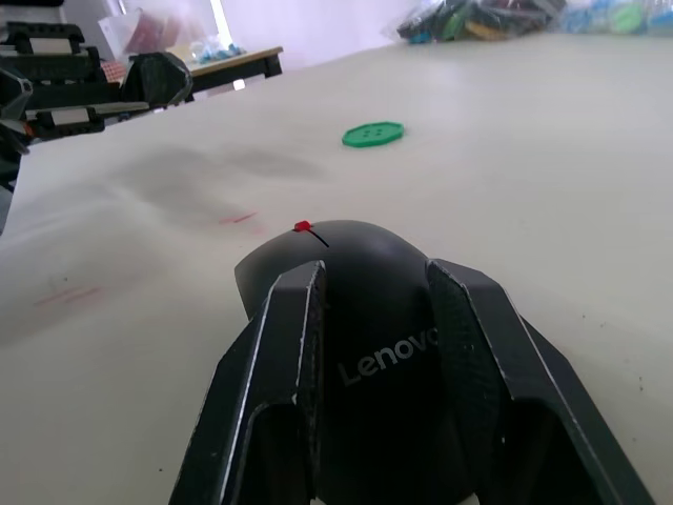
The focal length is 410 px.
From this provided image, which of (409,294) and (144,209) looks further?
(144,209)

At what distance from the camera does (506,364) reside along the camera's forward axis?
6.1cm

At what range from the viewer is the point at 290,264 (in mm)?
112

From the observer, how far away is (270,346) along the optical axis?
2.59 inches

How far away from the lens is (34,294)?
190mm

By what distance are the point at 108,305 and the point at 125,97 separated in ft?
0.495

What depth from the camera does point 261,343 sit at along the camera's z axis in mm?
67

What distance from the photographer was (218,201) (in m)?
0.241

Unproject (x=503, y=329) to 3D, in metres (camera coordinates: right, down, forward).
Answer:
(0.027, 0.014, 0.067)

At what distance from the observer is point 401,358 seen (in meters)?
0.086

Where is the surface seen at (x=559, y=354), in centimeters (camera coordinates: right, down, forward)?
(3.5, 1.7, 6.4)

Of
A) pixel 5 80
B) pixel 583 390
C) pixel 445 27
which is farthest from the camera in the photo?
pixel 445 27

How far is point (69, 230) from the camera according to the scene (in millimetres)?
247

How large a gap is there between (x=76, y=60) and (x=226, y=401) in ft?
0.833

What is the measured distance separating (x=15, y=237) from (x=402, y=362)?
28.4cm

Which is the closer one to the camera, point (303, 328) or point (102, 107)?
point (303, 328)

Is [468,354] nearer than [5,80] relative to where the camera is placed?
Yes

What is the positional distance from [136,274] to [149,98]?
0.395 feet

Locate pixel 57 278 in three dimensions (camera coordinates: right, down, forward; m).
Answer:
(-0.138, 0.016, 0.199)

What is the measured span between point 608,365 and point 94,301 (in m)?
0.186

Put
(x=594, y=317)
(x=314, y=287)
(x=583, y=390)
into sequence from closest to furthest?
(x=583, y=390) → (x=314, y=287) → (x=594, y=317)

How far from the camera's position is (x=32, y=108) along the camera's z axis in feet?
0.721

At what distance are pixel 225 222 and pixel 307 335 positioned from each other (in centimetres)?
15.7
